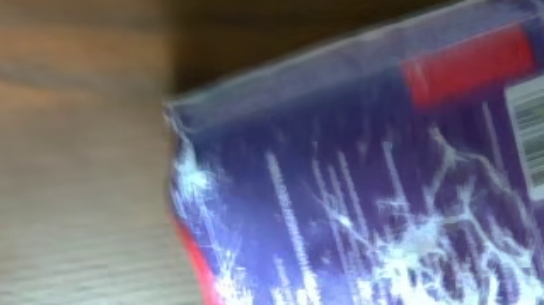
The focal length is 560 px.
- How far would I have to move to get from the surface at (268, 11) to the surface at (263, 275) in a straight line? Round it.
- 10 centimeters
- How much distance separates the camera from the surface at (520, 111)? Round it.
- 15 centimeters
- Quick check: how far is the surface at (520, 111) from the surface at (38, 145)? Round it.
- 15 centimeters
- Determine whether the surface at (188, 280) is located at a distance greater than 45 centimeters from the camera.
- no
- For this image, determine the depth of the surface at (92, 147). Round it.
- 19 centimeters
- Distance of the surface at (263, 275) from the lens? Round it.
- 14 centimeters
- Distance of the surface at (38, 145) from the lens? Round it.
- 19 centimeters
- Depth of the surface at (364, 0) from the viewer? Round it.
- 20 centimeters
